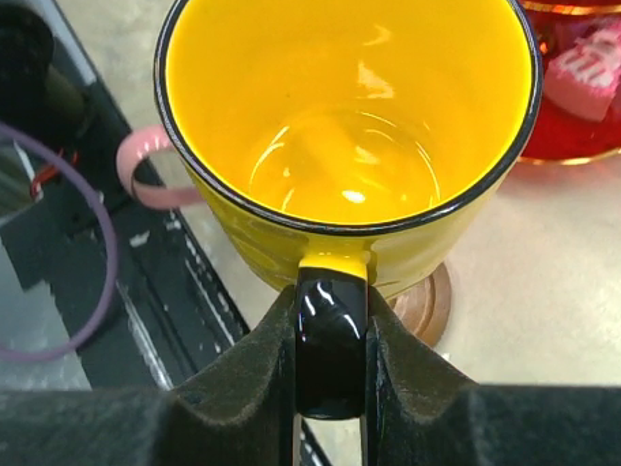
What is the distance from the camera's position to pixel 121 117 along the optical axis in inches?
18.36

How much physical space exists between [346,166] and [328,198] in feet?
0.041

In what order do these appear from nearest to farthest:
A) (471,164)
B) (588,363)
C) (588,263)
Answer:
1. (471,164)
2. (588,363)
3. (588,263)

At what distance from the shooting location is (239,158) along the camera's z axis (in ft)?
0.556

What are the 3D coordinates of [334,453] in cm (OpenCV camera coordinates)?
(1.5, 13.8, 33.3)

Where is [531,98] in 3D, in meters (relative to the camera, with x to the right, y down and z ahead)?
(0.051, -0.031, 0.121)

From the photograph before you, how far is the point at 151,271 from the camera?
1.315 ft

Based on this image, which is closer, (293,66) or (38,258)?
(293,66)

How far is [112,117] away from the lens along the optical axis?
0.461 meters

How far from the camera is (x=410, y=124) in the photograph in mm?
179

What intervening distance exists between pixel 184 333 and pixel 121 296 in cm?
5.7

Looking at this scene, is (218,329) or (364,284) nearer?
(364,284)

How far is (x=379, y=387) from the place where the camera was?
8.7cm

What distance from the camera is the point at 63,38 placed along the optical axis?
1.669 ft

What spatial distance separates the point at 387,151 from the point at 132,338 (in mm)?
269

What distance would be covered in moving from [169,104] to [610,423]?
11.0 cm

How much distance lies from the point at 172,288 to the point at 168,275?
10 millimetres

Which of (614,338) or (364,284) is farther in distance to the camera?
(614,338)

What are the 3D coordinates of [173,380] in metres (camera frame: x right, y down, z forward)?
(-0.093, 0.100, 0.366)

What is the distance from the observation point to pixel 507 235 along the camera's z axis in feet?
1.179

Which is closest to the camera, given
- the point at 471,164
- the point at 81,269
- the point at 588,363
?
the point at 471,164

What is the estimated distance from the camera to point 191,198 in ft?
1.158

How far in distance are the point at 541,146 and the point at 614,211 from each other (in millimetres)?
66
